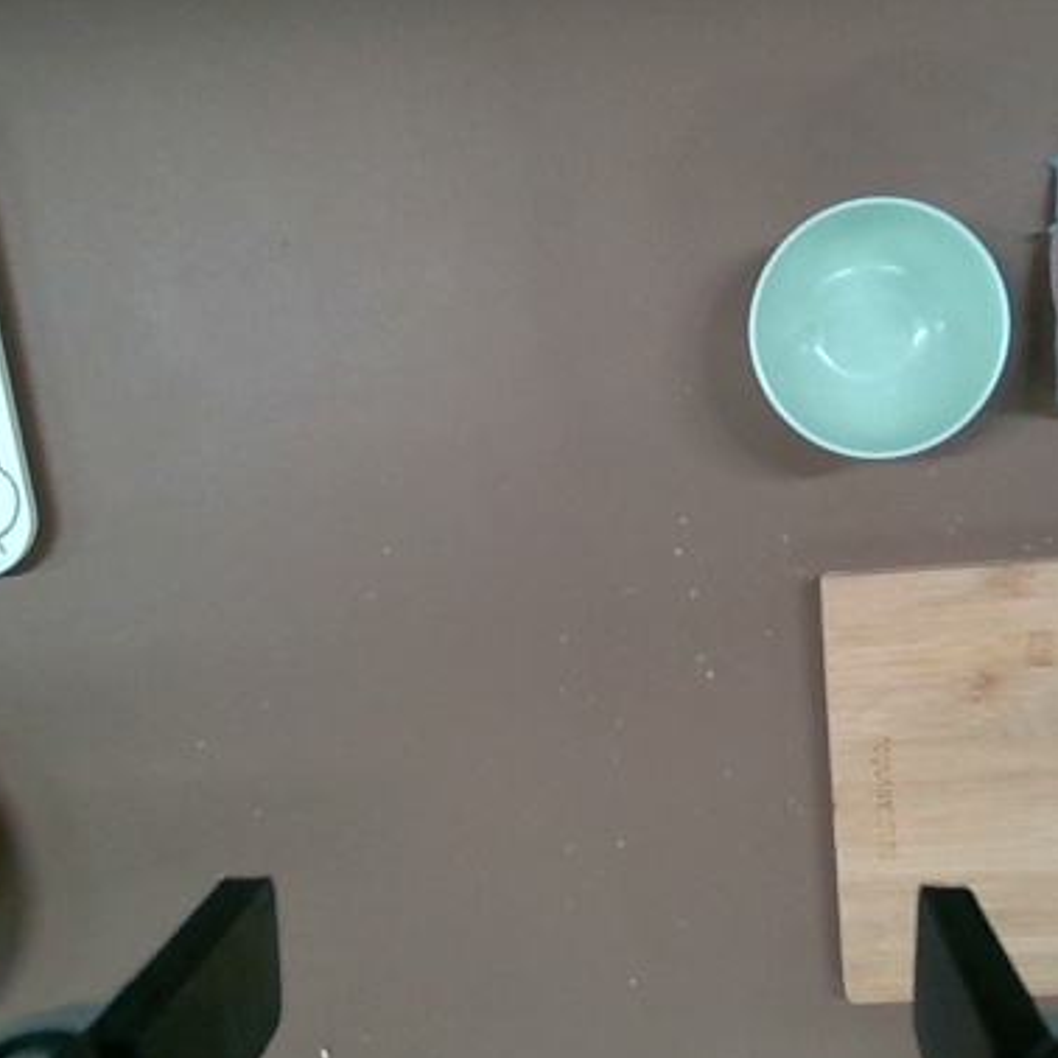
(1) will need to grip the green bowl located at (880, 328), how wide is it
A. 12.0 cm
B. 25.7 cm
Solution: A.
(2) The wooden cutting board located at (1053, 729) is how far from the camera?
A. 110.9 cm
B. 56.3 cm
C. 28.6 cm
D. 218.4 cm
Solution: B.
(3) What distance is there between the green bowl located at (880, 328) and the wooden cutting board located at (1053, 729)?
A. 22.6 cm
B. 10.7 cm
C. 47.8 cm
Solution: A.
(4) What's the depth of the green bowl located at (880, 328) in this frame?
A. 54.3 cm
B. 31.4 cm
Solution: A.
